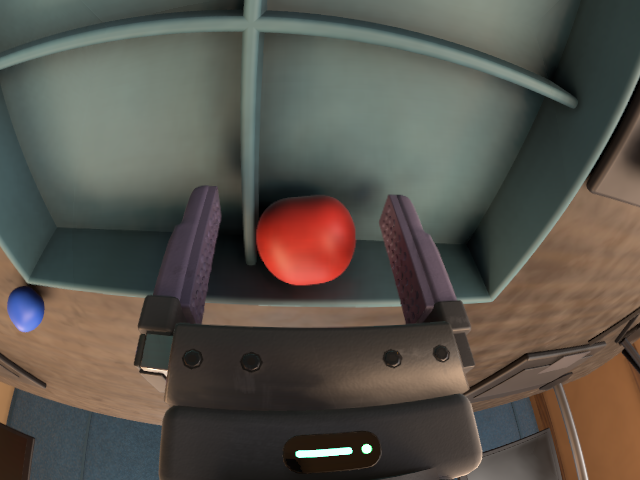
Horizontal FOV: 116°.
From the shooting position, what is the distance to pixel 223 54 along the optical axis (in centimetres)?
9.4

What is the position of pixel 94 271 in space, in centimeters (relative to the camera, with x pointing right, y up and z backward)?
(-11.3, -1.6, -12.9)

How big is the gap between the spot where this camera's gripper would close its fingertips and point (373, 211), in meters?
0.04

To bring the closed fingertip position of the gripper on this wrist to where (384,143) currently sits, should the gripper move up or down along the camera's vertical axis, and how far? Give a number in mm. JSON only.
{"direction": "up", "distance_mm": 26}

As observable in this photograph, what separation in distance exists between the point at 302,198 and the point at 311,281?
34 millimetres

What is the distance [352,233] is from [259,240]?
37mm

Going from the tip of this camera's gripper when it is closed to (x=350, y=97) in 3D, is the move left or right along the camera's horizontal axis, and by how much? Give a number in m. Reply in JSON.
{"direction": "right", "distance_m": 0.018}

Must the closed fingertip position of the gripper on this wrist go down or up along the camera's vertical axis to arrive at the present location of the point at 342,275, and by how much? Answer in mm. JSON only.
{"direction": "down", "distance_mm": 32}

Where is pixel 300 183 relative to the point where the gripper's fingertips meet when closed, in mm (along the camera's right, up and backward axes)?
(-2, 10, -10)

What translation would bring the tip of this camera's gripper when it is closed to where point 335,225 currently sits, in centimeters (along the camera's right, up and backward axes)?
(1.3, -0.9, 1.3)

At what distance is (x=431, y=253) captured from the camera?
0.347ft

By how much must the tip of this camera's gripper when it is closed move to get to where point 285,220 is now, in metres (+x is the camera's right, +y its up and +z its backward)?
(-0.006, -0.008, 0.014)

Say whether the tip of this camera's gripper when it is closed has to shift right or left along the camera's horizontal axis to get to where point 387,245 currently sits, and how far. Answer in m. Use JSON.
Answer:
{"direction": "right", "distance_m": 0.035}

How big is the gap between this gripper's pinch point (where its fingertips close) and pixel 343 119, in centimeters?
3.8

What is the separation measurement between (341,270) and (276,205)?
3.7 cm

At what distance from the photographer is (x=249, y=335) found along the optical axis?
0.07m

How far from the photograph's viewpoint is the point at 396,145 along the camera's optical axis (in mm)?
127

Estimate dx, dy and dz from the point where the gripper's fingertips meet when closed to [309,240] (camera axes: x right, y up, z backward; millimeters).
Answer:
(3, -15, 15)

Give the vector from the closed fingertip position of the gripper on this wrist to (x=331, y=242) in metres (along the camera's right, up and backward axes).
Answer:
(0.011, -0.016, 0.013)

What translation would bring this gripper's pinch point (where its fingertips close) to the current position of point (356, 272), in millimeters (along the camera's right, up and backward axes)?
(25, -31, -23)
